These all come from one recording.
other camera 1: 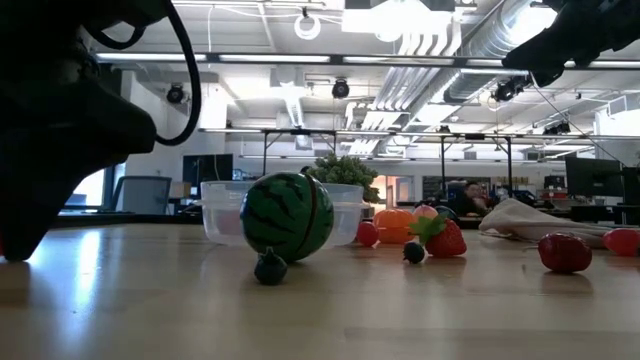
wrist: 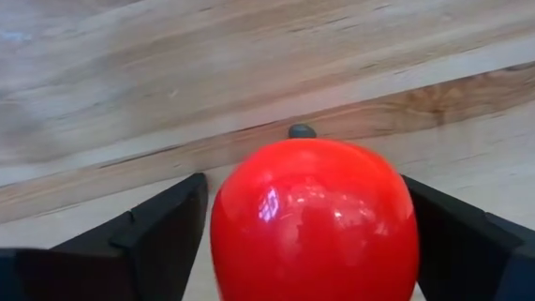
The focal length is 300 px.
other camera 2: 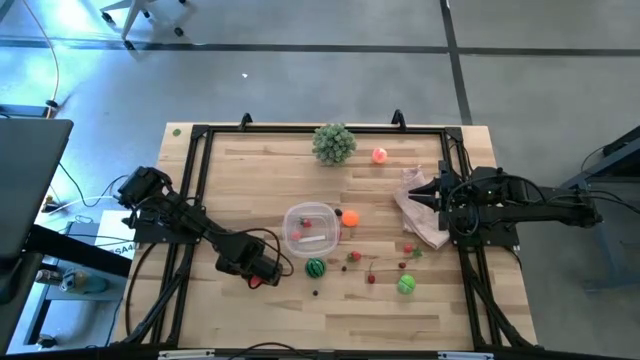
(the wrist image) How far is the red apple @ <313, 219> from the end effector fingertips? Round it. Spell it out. Four centimetres
